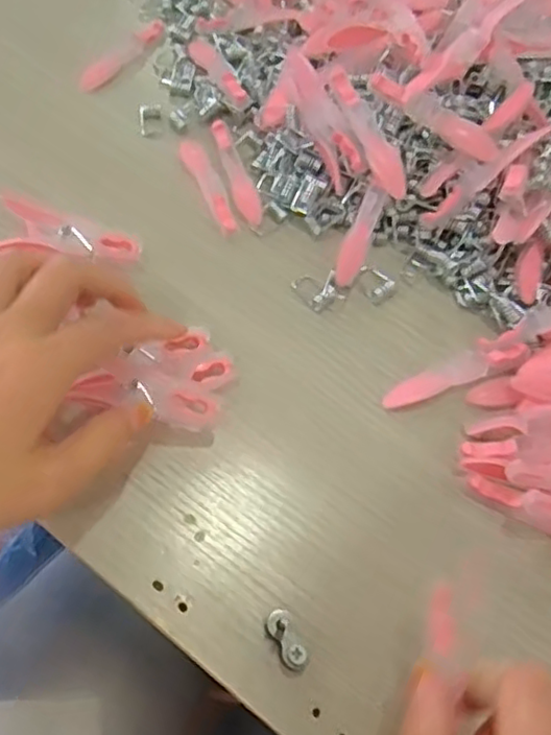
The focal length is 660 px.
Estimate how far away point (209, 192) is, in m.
0.391
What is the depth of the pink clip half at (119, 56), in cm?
44.5
